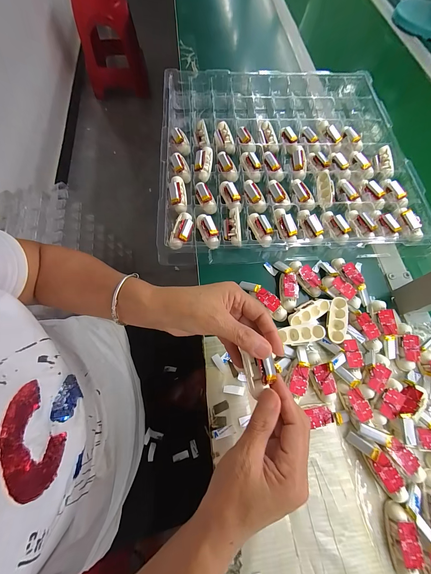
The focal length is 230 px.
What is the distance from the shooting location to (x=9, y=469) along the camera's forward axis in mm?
190

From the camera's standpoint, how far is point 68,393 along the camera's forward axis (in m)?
0.26

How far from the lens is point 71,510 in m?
0.26

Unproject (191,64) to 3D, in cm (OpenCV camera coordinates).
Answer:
(-5.8, -55.8, 57.4)

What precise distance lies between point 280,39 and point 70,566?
6.113 feet

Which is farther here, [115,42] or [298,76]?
[115,42]

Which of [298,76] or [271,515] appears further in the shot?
[298,76]

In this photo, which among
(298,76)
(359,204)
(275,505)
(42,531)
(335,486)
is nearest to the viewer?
(275,505)

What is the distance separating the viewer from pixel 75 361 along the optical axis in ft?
1.09

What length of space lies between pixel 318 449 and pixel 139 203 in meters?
1.45

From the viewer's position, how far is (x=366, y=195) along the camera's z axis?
404 mm

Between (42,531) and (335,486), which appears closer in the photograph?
(42,531)

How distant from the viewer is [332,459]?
0.920ft

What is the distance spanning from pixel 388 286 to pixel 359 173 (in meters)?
0.22

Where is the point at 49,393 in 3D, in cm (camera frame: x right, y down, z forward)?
(-17.1, 10.9, 24.5)

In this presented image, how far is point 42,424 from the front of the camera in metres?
0.23

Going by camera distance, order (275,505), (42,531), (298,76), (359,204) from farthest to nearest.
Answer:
(298,76) → (359,204) → (42,531) → (275,505)

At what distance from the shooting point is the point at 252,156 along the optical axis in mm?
423

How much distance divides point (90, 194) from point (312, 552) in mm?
1609

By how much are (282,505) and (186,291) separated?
0.19m

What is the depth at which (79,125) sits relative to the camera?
149.1 centimetres

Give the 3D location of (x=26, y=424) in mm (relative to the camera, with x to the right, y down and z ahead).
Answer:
(-170, 123, 215)

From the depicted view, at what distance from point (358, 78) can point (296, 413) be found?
712 millimetres
